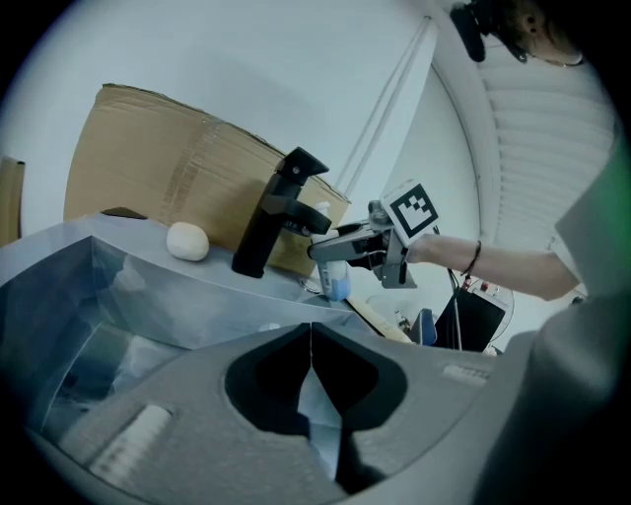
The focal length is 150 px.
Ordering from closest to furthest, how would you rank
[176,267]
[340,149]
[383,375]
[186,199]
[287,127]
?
[383,375] → [176,267] → [186,199] → [287,127] → [340,149]

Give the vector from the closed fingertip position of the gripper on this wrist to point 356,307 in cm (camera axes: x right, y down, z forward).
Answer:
(7.5, 5.5, 16.4)

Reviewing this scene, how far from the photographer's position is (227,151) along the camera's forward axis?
0.195 m

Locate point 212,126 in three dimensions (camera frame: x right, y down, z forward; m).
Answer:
(-0.164, -0.203, 0.170)

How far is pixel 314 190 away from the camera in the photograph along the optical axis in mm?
280

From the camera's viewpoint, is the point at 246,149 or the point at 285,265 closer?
the point at 246,149

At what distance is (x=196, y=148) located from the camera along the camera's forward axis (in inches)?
6.79

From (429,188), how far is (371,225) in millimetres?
1028

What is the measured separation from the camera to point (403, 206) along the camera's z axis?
0.162m

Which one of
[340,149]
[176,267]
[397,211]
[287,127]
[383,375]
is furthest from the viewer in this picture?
[340,149]

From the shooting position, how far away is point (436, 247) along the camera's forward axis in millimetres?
186

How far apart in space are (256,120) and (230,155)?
3.94 inches

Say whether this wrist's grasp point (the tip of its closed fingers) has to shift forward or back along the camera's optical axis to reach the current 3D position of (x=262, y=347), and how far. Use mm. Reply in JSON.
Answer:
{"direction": "back", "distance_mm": 41}

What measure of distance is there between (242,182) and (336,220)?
0.203 meters

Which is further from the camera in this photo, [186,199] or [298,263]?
[298,263]

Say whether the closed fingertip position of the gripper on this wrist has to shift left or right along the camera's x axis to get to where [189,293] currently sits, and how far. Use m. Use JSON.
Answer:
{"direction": "left", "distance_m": 0.148}

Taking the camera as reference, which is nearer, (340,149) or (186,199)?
(186,199)

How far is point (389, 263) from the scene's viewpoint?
19.4cm

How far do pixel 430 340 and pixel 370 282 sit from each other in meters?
0.487

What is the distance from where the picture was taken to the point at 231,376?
0.147 ft

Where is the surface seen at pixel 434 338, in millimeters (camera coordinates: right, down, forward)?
(726, 527, 676)

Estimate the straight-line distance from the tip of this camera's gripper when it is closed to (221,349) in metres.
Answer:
0.074

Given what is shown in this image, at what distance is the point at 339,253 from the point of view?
20.3 cm

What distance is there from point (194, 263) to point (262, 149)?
0.683ft

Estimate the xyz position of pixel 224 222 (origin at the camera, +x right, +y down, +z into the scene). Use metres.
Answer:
(-0.154, -0.050, 0.231)

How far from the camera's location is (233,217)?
0.236m

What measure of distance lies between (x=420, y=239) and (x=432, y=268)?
148.5 cm
